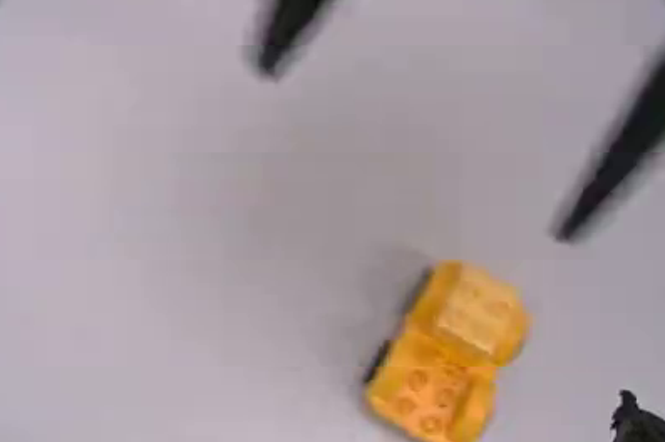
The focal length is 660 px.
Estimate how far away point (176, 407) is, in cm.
32.7
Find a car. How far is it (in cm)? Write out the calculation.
Position in the image: (448, 357)
Opposite edges: (405, 436), (497, 280)
Size in pixels = √((497 - 405)² + (436 - 280)²) = 181 px
True size ≈ 9.2 cm
Distance = focal length · true size / size in pixels = 660 · 9.2 / 181 = 33.5 cm
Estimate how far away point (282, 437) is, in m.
0.326
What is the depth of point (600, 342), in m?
0.372
